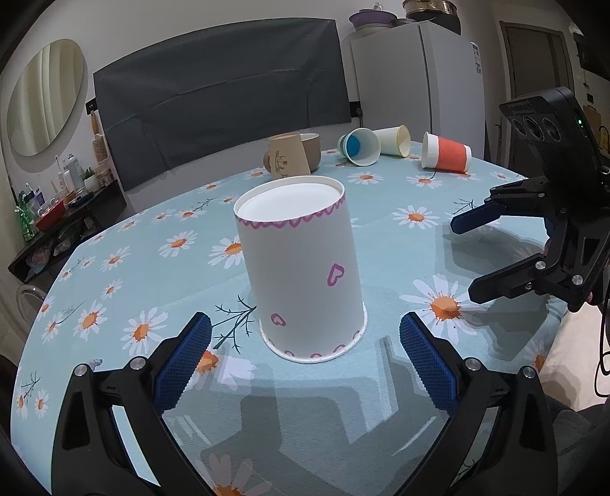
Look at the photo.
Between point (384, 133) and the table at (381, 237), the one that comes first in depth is the table at (381, 237).
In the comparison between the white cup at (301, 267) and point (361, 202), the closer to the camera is the white cup at (301, 267).
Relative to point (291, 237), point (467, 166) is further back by 9.6 in.
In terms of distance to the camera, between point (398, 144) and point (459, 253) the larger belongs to point (398, 144).
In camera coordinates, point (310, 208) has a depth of 3.7 in.
